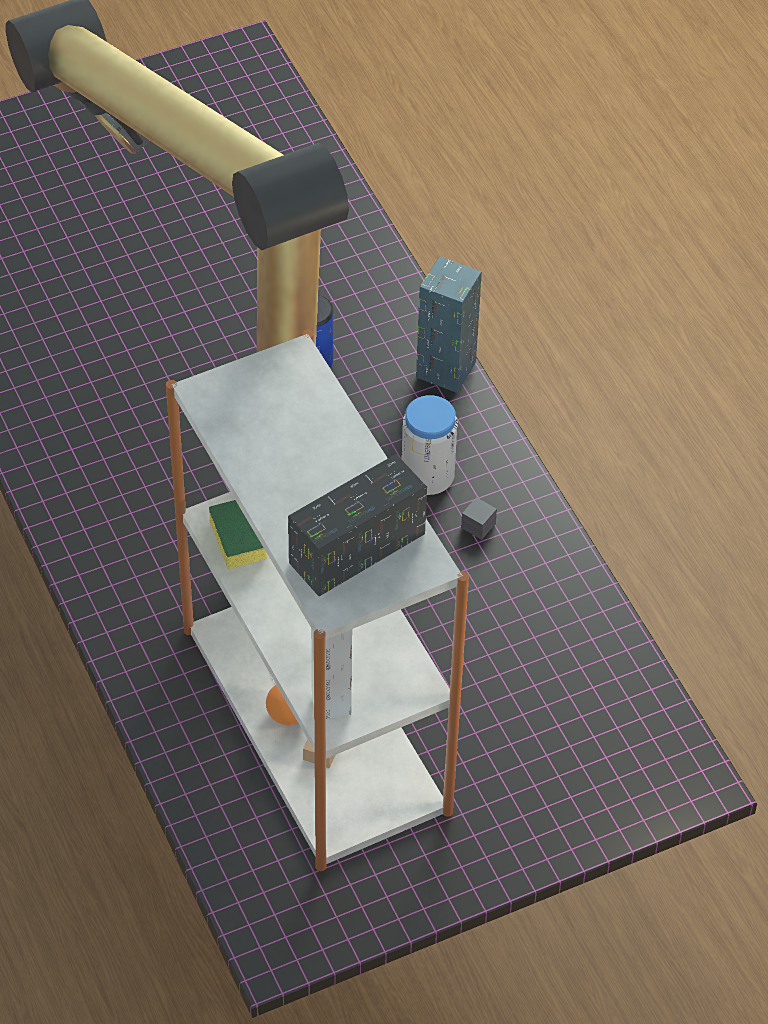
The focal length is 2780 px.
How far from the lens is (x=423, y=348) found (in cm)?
423.1

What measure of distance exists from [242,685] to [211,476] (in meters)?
0.39

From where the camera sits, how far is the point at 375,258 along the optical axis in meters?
4.44

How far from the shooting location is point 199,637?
397.3 centimetres

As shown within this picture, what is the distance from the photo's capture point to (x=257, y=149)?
3523mm

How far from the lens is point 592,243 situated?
5.34 m

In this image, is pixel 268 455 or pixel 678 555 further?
pixel 678 555

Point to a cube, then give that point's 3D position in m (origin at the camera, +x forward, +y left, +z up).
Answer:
[478,518], at (4.085, -0.139, -0.010)

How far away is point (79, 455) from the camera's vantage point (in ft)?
13.75

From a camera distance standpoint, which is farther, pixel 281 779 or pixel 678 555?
pixel 678 555

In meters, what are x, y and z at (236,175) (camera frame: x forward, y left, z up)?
(3.480, 0.185, 0.421)

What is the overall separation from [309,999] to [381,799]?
2.187 feet

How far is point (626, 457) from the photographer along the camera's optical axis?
5022 mm

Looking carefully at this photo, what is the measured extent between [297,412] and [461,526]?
641 mm

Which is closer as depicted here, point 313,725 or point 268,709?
point 313,725

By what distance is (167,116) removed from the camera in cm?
363.6

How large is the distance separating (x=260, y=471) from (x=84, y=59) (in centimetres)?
69.3

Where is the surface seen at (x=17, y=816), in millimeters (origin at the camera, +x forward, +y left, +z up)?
(4550, 600, -498)
